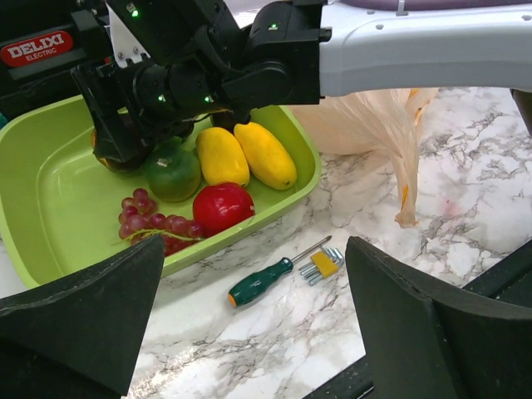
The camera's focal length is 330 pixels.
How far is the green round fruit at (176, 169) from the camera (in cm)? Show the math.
Physical size ≈ 7.3 cm
Edge pixels: (151, 191), (194, 154)
Apparent size = √((194 − 151)² + (191 − 154)²) = 57 px
Depth = focal length × physical size ÷ apparent size = 330 × 7.3 ÷ 57 = 42.3 cm
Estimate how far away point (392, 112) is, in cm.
34.4
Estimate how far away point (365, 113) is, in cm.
35.0
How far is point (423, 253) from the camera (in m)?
0.444
